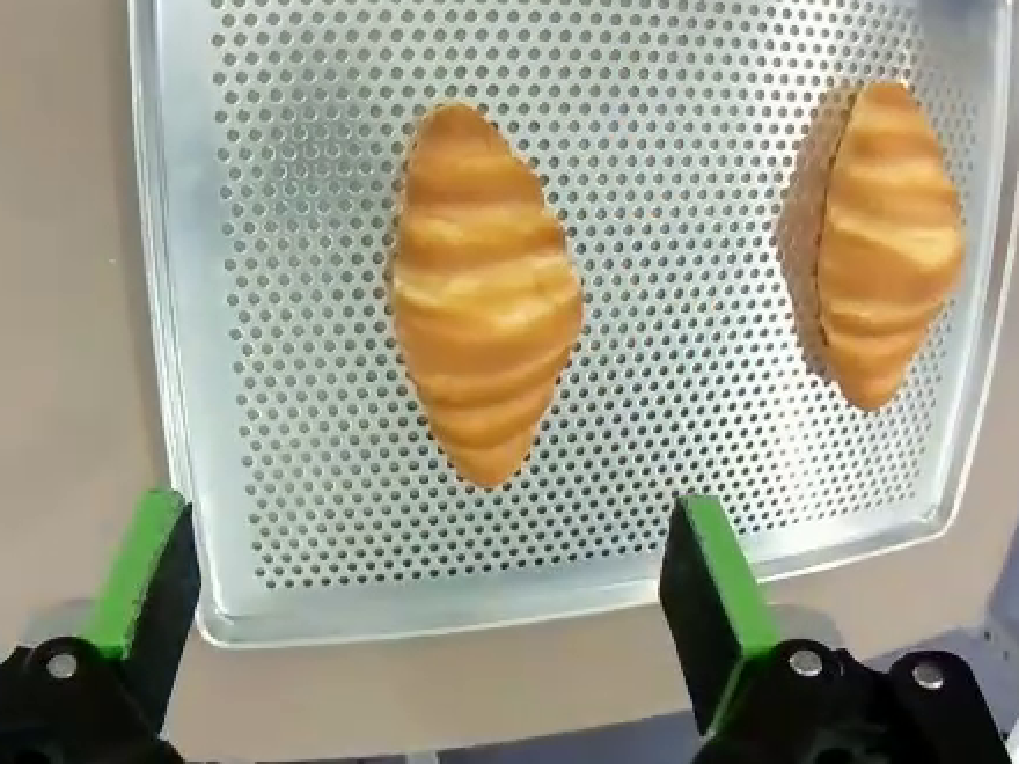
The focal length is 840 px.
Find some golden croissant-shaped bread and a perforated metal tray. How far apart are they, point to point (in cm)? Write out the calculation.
Golden croissant-shaped bread: at (487, 292), depth ≈ 28.0 cm
Perforated metal tray: at (656, 56), depth ≈ 31.3 cm
Gap in the image plane ≈ 11.5 cm
Depth gap = 31.3 - 28.0 = 3.3 cm
Straight-line distance = √(gap in the image plane² + depth gap²) = √(11.5² + 3.3²) = 12.0 cm
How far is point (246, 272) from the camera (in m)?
0.31
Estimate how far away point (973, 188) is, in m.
0.35
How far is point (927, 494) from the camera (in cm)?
40.1
